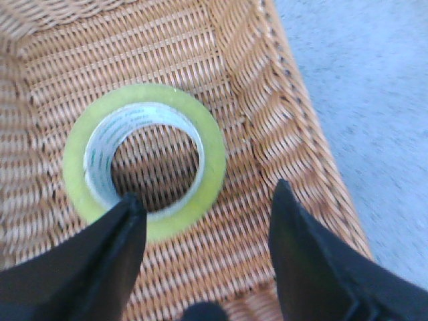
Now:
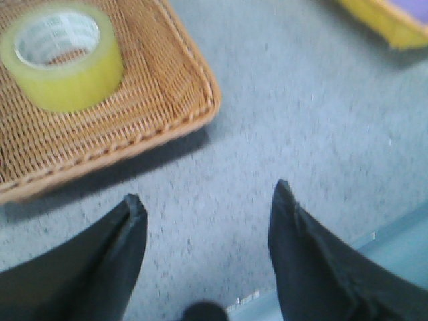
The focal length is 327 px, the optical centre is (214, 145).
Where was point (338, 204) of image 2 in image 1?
out of view
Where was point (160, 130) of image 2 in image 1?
out of view
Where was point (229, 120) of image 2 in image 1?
hidden
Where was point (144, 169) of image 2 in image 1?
out of view
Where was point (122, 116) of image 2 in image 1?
[222, 247]
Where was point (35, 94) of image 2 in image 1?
hidden
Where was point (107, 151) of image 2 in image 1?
out of view
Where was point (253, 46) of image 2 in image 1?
[406, 126]
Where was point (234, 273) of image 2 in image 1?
out of view
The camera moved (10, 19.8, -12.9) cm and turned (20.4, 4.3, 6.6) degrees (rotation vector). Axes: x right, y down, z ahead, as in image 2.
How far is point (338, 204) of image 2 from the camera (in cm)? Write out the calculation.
Same point in image 1: out of view, so can't triangulate
Estimated depth ≈ 31.0 cm
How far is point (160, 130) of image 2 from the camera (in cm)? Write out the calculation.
Same point in image 1: out of view, so can't triangulate
Estimated depth ≈ 27.6 cm
